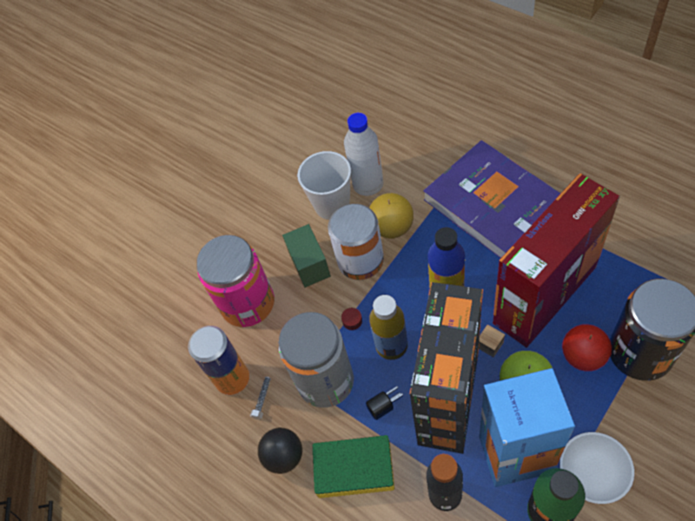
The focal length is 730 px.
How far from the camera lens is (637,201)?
1149 mm

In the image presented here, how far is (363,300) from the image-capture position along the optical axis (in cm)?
112.0

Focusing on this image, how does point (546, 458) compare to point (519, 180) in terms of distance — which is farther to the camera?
point (519, 180)

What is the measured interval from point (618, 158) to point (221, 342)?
71.1cm

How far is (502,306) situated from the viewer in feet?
3.298

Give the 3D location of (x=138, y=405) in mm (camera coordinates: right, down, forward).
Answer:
(-310, 215, 1080)

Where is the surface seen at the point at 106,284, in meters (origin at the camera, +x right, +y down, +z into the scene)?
(-0.397, 0.039, 1.196)

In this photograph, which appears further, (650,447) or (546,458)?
(650,447)

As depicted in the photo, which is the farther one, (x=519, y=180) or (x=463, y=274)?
(x=519, y=180)

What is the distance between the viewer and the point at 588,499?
2.983 ft

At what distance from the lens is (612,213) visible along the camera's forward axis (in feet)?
3.152

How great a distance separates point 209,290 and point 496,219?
452mm

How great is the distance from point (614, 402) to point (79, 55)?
3.969ft

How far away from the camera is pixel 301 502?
3.208ft

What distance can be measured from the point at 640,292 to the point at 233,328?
1.930ft

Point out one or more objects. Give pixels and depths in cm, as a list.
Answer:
- ball (280, 451): 95.6 cm
- box (524, 426): 79.1 cm
- bottle (556, 497): 81.5 cm
- cap (351, 319): 108.8 cm

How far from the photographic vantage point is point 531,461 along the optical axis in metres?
0.877

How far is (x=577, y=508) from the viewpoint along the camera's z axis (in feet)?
2.728
